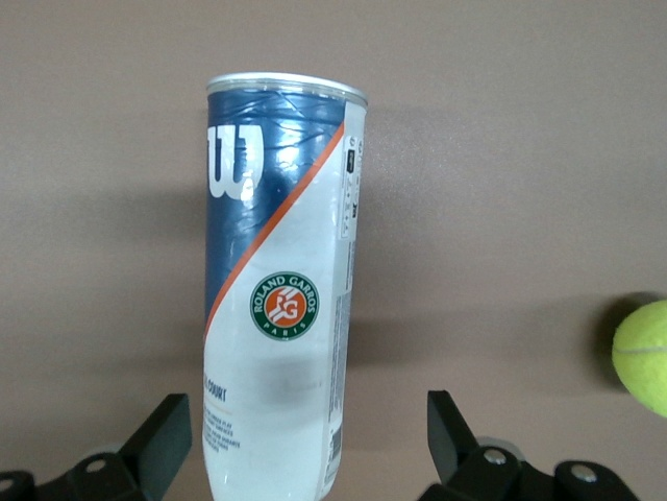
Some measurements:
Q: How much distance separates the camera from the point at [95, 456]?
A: 10.6cm
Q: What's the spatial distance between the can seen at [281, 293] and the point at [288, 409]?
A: 5.4cm
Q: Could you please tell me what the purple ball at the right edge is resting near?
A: The ball at the right edge is actually yellow-green, not purple.
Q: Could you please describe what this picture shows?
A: A blue and white Wilson tennis ball can with a Roland Garros logo is between two black gripper fingers on a plain beige surface, with a yellow-green tennis ball partly visible at the right edge.
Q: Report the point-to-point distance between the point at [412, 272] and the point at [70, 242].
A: 20.7cm
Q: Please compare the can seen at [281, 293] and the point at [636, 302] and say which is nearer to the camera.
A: the can seen at [281, 293]
